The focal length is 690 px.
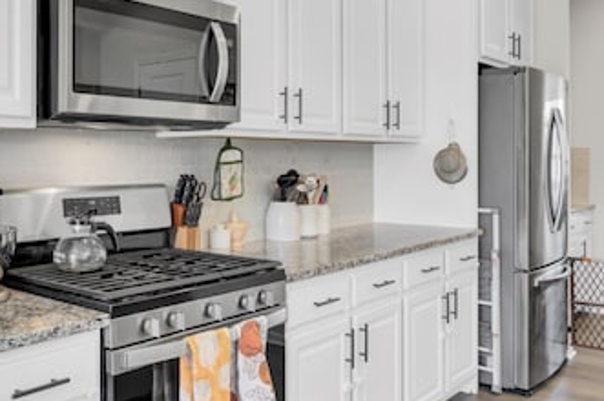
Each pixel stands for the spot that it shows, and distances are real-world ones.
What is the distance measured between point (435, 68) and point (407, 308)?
1.47m

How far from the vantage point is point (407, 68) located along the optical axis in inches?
150

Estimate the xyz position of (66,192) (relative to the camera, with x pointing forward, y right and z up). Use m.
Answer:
(2.25, -0.79, 0.03)

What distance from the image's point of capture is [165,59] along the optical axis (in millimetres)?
2163

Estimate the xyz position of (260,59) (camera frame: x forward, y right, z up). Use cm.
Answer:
(273, -17, 56)

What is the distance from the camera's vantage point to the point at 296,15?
2.93 metres

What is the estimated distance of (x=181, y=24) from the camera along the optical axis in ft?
7.26

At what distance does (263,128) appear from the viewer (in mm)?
2752

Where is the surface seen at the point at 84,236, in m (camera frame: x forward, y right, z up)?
(2.10, -0.68, -0.11)

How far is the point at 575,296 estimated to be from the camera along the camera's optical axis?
525 cm

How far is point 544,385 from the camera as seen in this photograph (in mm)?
4078

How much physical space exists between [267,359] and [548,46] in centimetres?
332

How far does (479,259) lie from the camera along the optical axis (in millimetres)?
3965

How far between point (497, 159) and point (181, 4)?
2261 millimetres

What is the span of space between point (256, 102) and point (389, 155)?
5.31ft

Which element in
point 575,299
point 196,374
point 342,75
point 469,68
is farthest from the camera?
point 575,299

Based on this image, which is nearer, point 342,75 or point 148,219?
point 148,219

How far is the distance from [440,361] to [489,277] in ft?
2.37

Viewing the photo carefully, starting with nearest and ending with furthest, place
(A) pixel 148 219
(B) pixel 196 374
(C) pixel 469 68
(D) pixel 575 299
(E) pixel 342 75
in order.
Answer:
(B) pixel 196 374, (A) pixel 148 219, (E) pixel 342 75, (C) pixel 469 68, (D) pixel 575 299

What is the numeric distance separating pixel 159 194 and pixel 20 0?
1.01m

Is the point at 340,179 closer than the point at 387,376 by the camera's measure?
No

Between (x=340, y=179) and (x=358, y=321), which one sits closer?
(x=358, y=321)

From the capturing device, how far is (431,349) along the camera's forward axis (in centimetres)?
337
